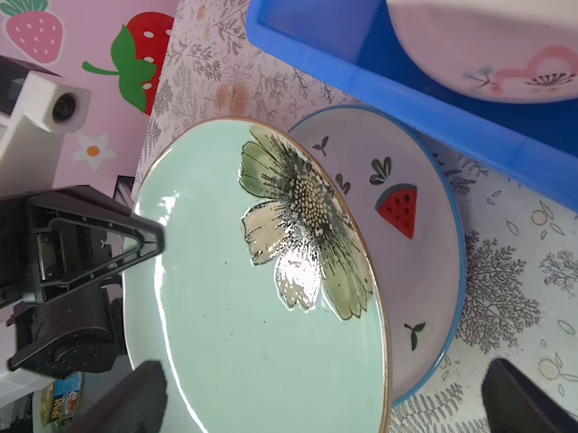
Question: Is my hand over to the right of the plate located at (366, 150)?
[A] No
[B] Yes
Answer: [A] No

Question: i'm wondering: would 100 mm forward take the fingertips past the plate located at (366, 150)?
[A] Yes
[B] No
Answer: [B] No

